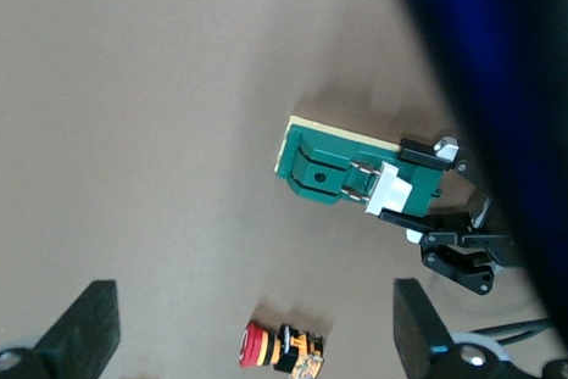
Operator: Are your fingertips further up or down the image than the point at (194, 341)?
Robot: Up.
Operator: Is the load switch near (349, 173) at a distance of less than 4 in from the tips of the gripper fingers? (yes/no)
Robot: No.
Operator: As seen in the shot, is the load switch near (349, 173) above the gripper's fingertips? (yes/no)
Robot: Yes.
